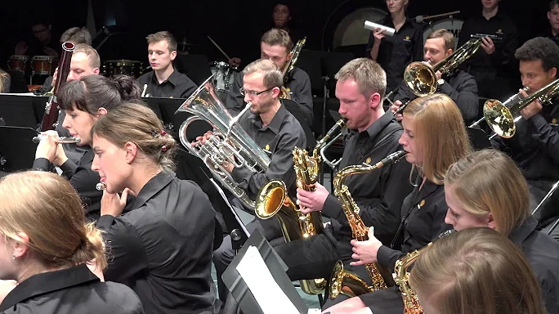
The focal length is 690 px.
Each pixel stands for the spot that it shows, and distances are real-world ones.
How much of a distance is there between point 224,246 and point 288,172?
0.59 metres

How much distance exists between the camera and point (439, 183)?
3.01 m

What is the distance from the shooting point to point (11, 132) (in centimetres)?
443

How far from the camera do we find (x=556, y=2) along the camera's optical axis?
7064 mm

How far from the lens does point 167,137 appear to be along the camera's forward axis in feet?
9.36

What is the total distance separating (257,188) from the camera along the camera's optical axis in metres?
4.17

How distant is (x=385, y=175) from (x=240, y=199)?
1.10 m

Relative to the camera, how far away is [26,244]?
6.02 ft

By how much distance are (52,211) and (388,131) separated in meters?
2.28

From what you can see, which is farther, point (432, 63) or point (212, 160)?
point (432, 63)

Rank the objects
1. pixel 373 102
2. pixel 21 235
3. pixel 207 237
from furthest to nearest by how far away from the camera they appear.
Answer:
1. pixel 373 102
2. pixel 207 237
3. pixel 21 235

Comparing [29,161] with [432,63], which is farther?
[432,63]

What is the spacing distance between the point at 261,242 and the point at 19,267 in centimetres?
80

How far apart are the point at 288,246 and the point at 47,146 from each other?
1392 mm

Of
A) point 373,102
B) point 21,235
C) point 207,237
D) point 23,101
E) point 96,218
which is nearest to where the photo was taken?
point 21,235

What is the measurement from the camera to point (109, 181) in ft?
8.97

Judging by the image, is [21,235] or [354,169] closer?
[21,235]

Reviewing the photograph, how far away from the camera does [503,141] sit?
4.84 meters

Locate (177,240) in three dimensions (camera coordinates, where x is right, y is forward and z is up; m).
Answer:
(-0.38, 2.54, -0.31)

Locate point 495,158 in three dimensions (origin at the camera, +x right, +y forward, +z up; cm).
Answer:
(76, 244, 0)

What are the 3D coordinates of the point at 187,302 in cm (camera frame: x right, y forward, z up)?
(-35, 259, -55)

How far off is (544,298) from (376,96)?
1.82 m

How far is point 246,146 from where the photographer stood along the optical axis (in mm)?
4331
